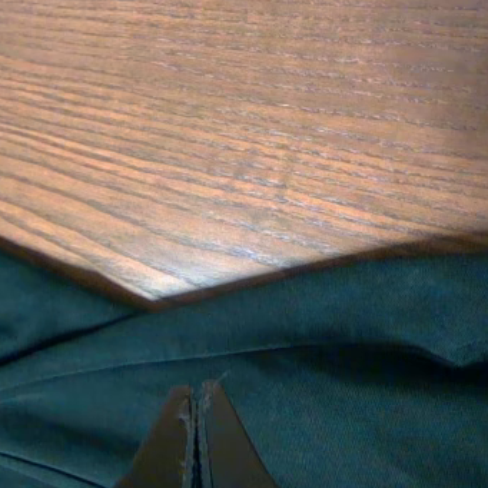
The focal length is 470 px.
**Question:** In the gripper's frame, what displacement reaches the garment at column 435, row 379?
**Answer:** 0.106 m to the right, 0.068 m down, 0.092 m forward

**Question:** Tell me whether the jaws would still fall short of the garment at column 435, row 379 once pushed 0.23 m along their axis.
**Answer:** No

